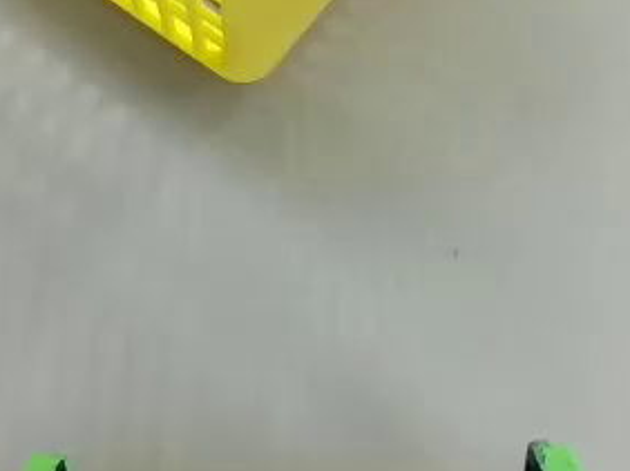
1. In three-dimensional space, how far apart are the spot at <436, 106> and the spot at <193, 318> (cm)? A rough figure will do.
10 cm
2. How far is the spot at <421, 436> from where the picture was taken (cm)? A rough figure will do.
25 cm
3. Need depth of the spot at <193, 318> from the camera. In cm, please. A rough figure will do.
25 cm
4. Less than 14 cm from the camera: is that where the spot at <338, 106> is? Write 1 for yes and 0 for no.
0
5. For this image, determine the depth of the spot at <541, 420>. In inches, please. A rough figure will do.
10 in
